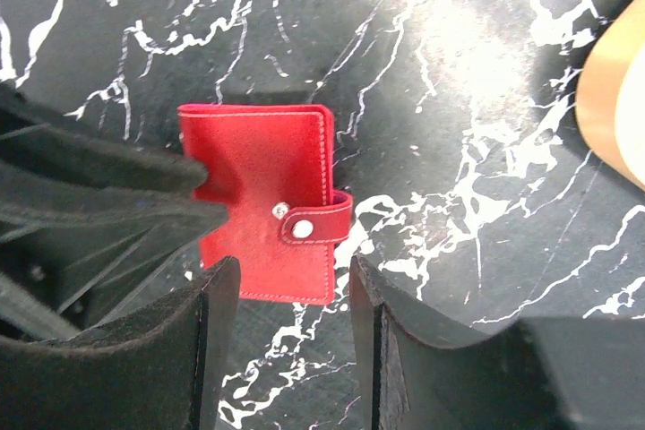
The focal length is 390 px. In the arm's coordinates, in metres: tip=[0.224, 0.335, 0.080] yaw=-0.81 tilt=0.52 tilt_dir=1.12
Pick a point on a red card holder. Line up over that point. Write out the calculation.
Red card holder: at (262, 145)
Going straight down, the gripper lands at: (310, 227)
Error right in the picture: about -0.025 m
Error up in the picture: about 0.035 m
Picture right, in the arm's axes = (cos(yaw), sin(yaw)) = (cos(-0.81), sin(-0.81)) = (0.689, -0.724)
Picture up, in the arm's axes = (-sin(yaw), cos(yaw)) = (0.724, 0.689)
Move = error right * picture right + error up * picture up = -0.025 * (0.689, -0.724) + 0.035 * (0.724, 0.689) = (0.008, 0.042) m
New position = tip + move = (0.224, 0.335) + (0.008, 0.042) = (0.232, 0.377) m
Length of the move = sqrt(0.008^2 + 0.042^2) = 0.043 m
Lined up before the move (within 0.02 m)? 0.043 >= 0.02, so no
